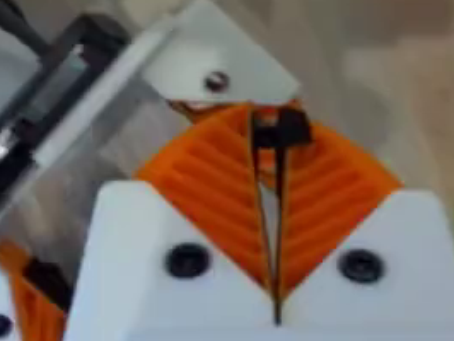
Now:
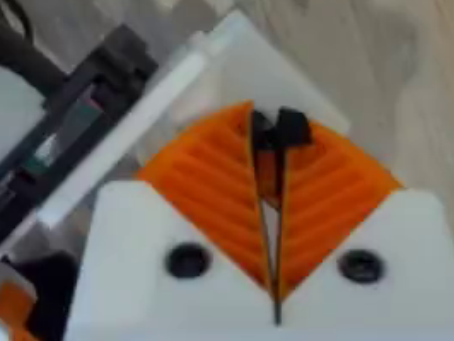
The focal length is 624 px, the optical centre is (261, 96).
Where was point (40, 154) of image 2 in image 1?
[35, 103]
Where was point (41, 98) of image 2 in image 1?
[35, 55]
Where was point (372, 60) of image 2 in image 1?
[329, 70]
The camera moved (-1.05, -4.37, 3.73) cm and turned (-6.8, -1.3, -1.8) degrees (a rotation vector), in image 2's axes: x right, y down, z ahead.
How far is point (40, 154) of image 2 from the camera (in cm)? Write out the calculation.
Same point in image 1: (35, 103)
Lens distortion: small
Without the rotation = (35, 103) rotated by (6.8, 1.3, 1.8) degrees = (51, 22)
Shift in y = 22 − 154 = -132 px
Pixels from centre = 22 − 96 = -74 px
Depth = (focal length × move down − pixels from centre × move ahead) ÷ shift = (624 × (-4.37) − (-74) × 3.73) ÷ (-132) = (-2726.88 − (-276.02)) ÷ (-132) = -2450.86 ÷ (-132) = 18.6 cm
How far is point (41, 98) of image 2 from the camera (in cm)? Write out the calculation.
Same point in image 1: (35, 55)
Lens distortion: small
Without the rotation = (35, 55) rotated by (6.8, 1.3, 1.8) degrees = (50, -27)
Shift in y = -27 − 98 = -125 px
Pixels from centre = -27 − 96 = -123 px
Depth = (focal length × move down − pixels from centre × move ahead) ÷ shift = (624 × (-4.37) − (-123) × 3.73) ÷ (-125) = (-2726.88 − (-458.79)) ÷ (-125) = -2268.09 ÷ (-125) = 18.1 cm
